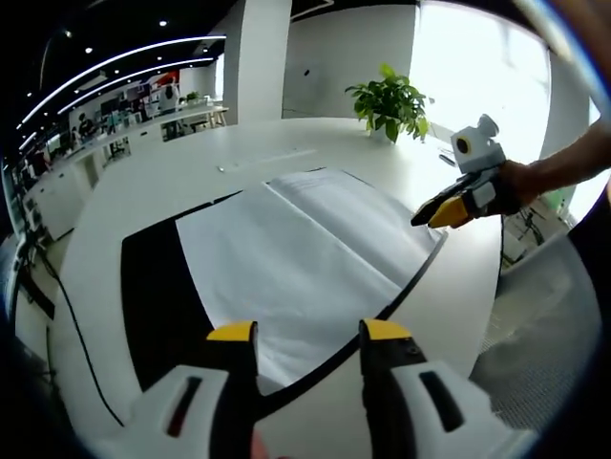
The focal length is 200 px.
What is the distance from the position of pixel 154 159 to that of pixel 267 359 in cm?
73.4

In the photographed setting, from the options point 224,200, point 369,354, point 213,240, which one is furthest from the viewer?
point 224,200

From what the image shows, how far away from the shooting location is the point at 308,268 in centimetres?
22.9

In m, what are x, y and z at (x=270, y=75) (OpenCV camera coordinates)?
(-0.533, -2.181, 2.205)

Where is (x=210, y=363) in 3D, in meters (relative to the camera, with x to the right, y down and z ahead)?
(-0.040, 0.054, 0.061)

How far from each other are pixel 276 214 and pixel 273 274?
0.359 ft

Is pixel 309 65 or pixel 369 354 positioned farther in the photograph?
pixel 309 65

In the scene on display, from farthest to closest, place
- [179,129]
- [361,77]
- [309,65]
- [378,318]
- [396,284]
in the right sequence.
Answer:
1. [179,129]
2. [309,65]
3. [361,77]
4. [396,284]
5. [378,318]

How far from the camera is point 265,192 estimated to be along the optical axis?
1.125ft

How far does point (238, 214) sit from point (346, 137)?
67.4 cm

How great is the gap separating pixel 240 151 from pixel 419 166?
591mm

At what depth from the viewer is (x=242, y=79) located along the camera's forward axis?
2.009 metres

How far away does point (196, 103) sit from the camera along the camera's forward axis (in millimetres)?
3279

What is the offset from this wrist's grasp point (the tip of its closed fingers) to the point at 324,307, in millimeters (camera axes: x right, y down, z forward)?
(12, 20, 76)

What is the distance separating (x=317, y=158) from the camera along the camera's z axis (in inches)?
20.93

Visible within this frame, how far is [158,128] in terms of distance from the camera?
1.471 meters

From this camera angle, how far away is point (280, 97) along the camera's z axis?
255.0cm

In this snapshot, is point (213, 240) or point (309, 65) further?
point (309, 65)

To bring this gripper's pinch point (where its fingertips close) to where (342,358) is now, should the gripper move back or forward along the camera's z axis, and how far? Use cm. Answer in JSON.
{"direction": "forward", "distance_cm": 3.9}

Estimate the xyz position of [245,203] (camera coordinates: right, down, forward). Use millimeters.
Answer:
(-104, -43, 322)

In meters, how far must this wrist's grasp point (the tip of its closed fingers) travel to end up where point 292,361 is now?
0.067

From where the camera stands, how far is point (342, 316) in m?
0.183

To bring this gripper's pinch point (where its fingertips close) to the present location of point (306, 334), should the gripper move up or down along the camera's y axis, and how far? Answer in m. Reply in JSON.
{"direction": "down", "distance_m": 0.038}

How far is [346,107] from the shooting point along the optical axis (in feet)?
8.219

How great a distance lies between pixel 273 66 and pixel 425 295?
3.122m

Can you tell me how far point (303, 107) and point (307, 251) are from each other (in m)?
3.470

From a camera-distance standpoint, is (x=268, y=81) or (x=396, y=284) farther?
(x=268, y=81)
